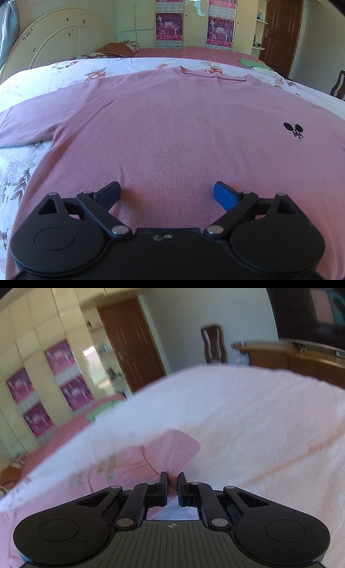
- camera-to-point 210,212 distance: 0.132 m
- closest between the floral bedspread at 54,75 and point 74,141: point 74,141
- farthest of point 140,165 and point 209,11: point 209,11
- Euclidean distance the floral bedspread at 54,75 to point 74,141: 0.373 m
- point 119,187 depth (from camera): 0.140 m
